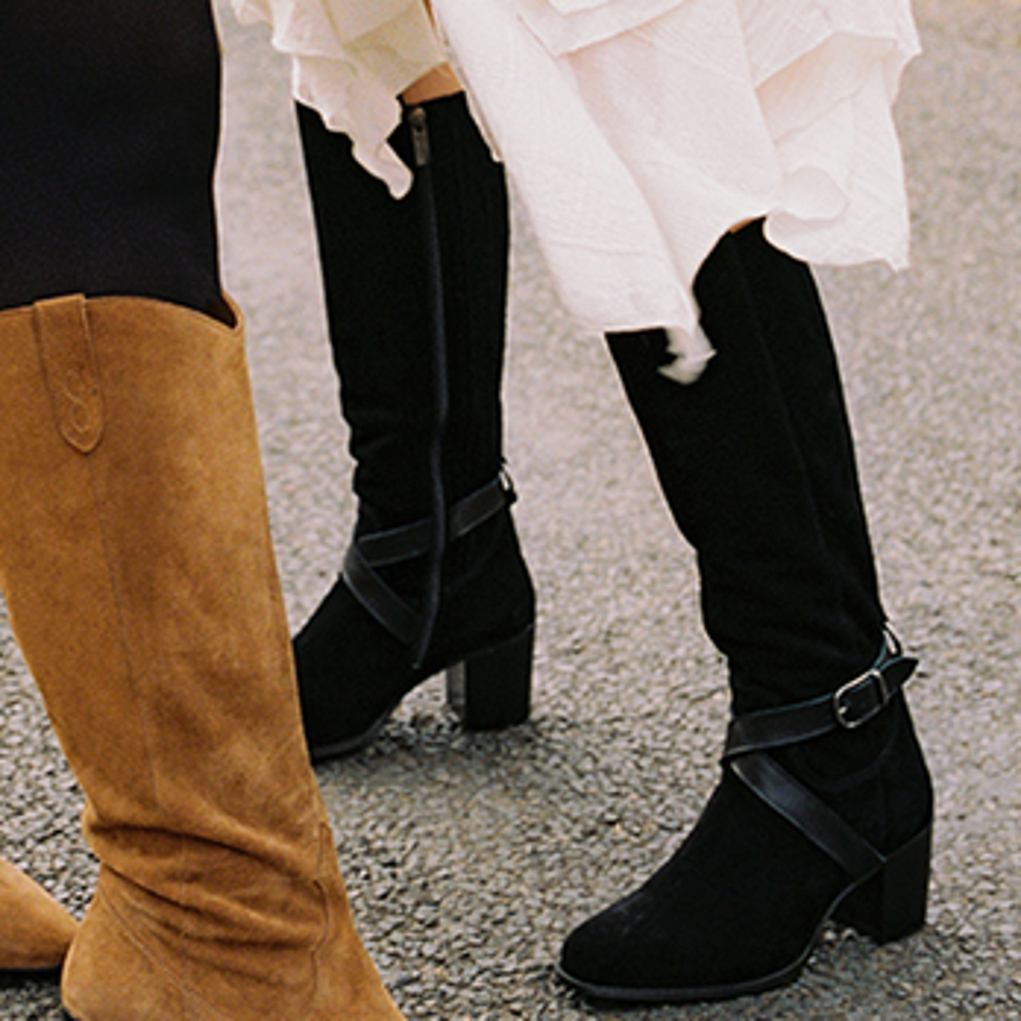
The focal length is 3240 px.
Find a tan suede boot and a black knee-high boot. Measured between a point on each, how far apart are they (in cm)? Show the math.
Tan suede boot: pixel (192, 749), depth ≈ 156.0 cm
Black knee-high boot: pixel (784, 661), depth ≈ 175.0 cm
Offset across the image ≈ 31.5 cm
Depth offset = 175.0 − 156.0 = 19.0 cm
Distance = √(offset across the image² + depth offset²) = √(31.5² + 19.0²) = 36.8 cm
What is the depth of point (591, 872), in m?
1.919
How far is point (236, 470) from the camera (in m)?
1.545
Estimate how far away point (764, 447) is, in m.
1.706
